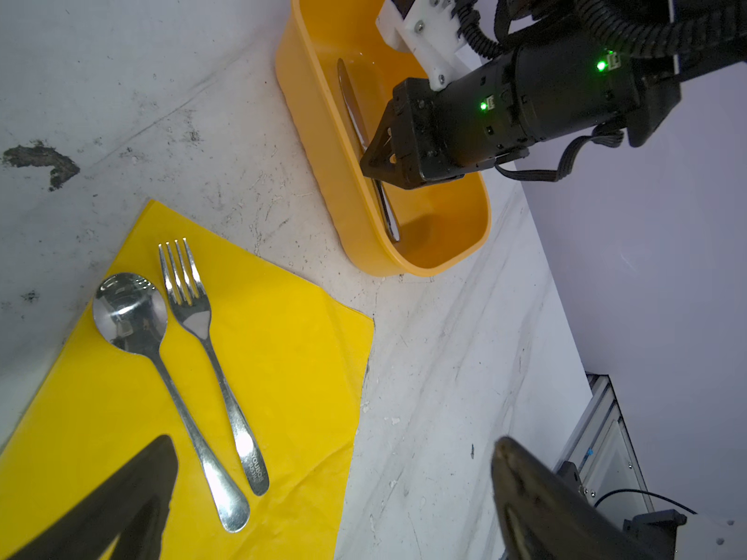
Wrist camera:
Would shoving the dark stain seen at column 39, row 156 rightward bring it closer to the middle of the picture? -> Yes
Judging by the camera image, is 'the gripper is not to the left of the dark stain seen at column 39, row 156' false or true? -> True
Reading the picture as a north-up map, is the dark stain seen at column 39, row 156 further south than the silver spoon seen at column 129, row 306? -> No
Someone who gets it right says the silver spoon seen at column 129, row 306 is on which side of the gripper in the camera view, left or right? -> Left
